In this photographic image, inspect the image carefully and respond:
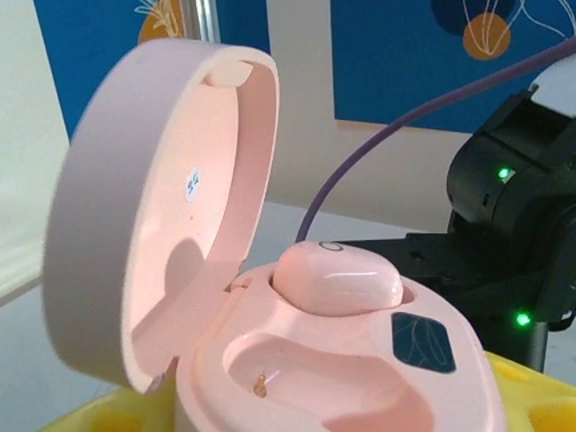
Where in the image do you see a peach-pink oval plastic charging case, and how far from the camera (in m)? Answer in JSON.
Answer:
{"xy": [335, 404], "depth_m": 0.078}

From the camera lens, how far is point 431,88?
0.720 m

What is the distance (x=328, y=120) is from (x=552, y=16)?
35.9 centimetres

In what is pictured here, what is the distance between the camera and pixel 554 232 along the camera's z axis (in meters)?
0.205

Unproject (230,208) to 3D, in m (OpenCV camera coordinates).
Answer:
(-0.016, -0.002, 0.151)

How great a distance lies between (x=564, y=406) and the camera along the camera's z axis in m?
0.078

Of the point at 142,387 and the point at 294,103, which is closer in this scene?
the point at 142,387

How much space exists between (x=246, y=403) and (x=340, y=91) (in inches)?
30.08

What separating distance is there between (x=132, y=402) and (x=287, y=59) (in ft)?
2.599

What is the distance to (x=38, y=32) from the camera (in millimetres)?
656

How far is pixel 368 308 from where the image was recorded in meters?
0.098

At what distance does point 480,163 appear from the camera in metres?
0.243

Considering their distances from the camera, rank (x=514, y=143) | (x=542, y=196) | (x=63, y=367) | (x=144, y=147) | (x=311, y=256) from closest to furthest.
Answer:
(x=144, y=147) < (x=311, y=256) < (x=542, y=196) < (x=514, y=143) < (x=63, y=367)

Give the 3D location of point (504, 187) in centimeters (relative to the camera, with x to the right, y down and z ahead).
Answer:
(9.5, -1.2, 22.1)

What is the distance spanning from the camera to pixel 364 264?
102 millimetres

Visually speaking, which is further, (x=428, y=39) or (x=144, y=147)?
(x=428, y=39)

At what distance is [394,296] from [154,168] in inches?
2.05

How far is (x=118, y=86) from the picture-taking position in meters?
0.078
